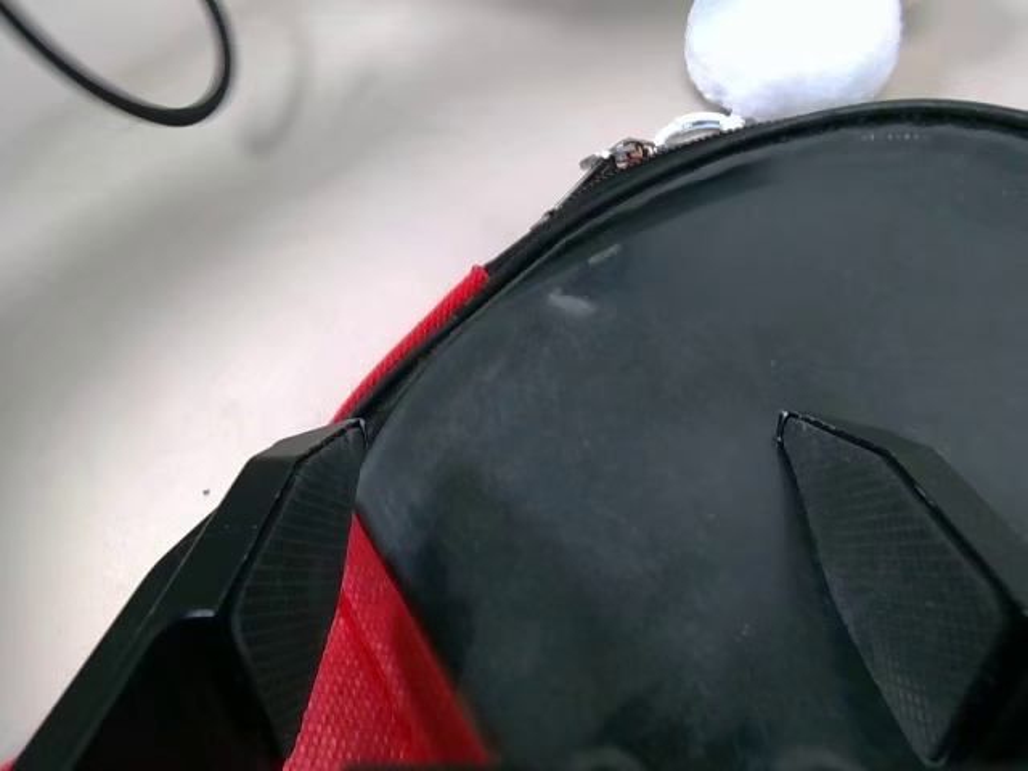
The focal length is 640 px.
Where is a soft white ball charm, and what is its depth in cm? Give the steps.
Position in the image: (765, 60)
Edge pixels: (686, 60), (895, 60)
Apparent size = 895 - 686 = 209 px
True size ≈ 4.9 cm
Distance = focal length × true size / apparent size = 640 × 4.9 / 209 = 15.0 cm
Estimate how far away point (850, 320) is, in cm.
11.2
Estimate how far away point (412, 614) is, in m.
0.10
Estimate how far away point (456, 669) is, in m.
0.10
